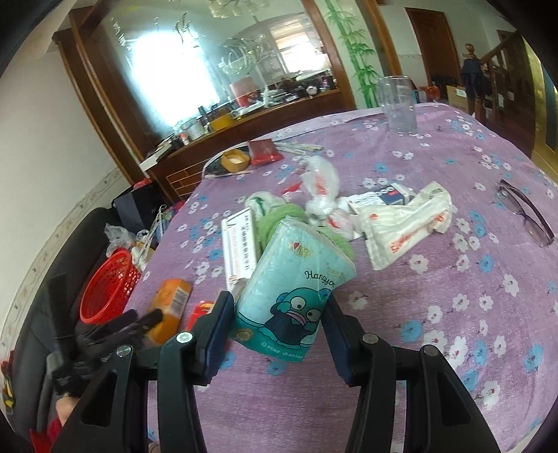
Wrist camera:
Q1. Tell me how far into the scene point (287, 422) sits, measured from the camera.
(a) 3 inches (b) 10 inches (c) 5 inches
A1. c

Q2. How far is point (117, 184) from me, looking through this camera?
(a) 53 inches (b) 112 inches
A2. a

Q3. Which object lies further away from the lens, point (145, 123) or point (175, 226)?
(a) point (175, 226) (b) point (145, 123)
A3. b

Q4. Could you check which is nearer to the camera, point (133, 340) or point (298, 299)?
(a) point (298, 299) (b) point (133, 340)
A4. a

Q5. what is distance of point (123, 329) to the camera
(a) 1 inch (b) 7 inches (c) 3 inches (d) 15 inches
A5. b

